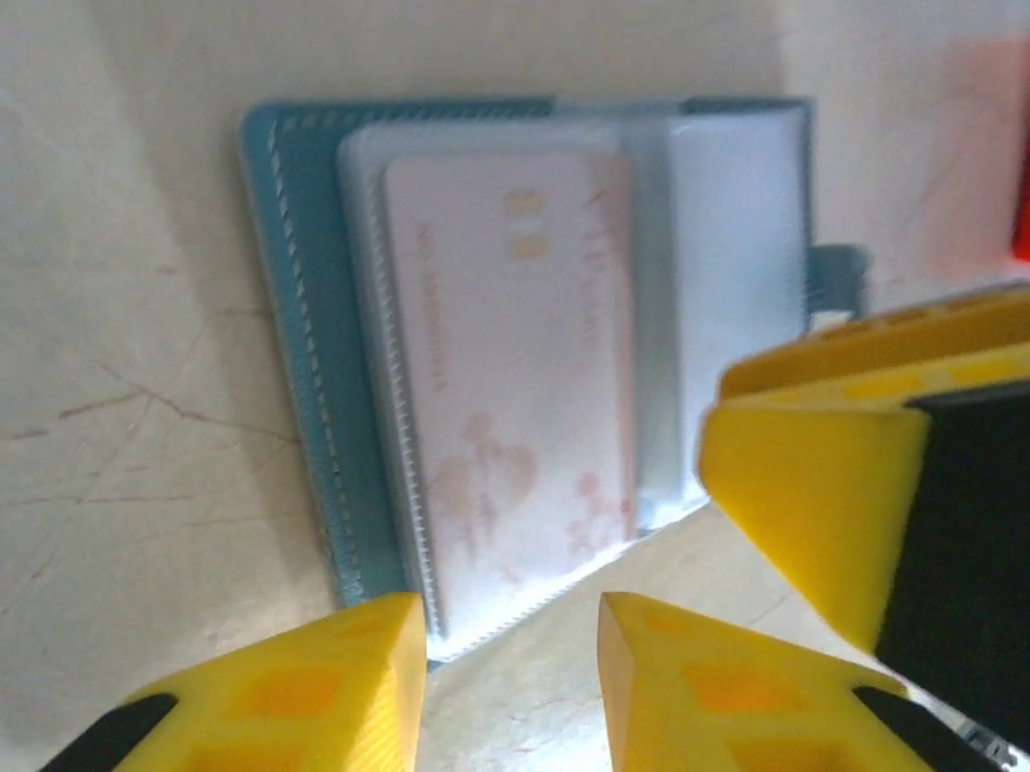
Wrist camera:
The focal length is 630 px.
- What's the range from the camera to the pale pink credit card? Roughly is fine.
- 0.11m from the camera.
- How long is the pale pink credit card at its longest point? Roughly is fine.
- around 0.09m
